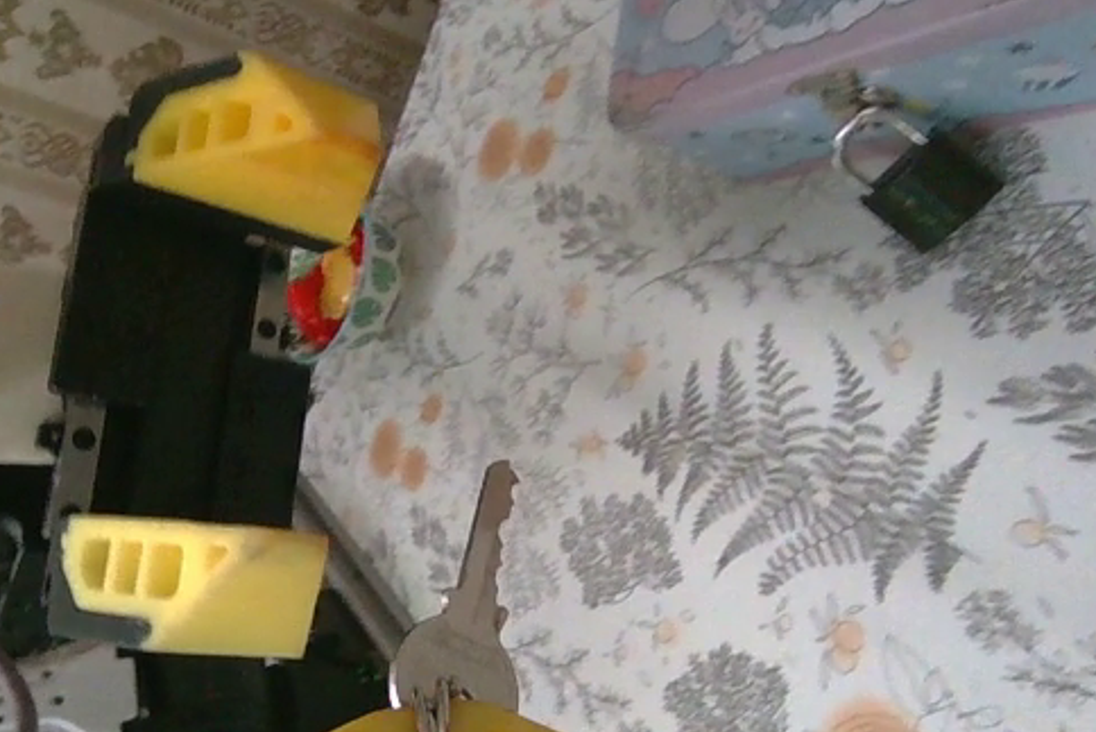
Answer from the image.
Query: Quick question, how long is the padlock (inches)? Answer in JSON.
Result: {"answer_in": 1.9}
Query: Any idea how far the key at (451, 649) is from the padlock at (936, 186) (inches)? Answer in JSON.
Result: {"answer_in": 10.4}
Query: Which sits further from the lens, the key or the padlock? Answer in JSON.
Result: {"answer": "padlock"}
